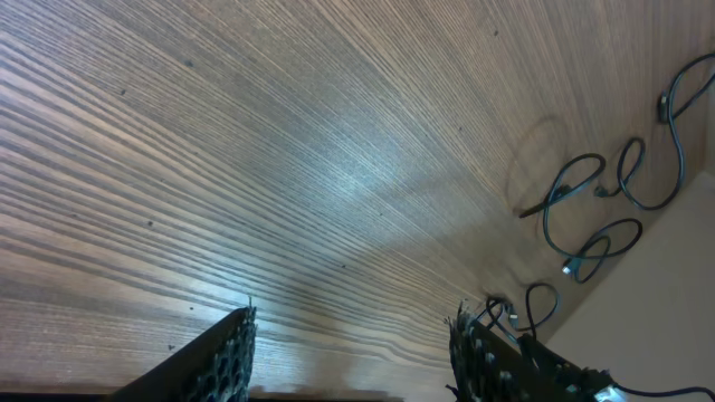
[request] 19 inches — is the point at x=575, y=264 closer than that to the camera? Return JSON.
[reply] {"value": false}
[request] The point at x=94, y=97 — depth (inches)? Return JSON.
[reply] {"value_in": 7.9}
[request] Can you tell how far the point at x=272, y=364 is from the camera (inches)? Return JSON.
[reply] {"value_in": 15.5}
[request] The point at x=528, y=340 is how far from the camera (inches)? Return JSON.
[reply] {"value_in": 20.4}
[request] Guess how far the point at x=132, y=227 is from the lens. Give it in inches. Return JSON.
[reply] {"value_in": 9.7}
[request] So how far is the point at x=132, y=227 from the point at x=94, y=97 (inches)? Return JSON.
[reply] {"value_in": 3.5}
[request] So how far is the point at x=575, y=264 from the point at x=461, y=21 (inches)? Return JSON.
[reply] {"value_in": 22.8}
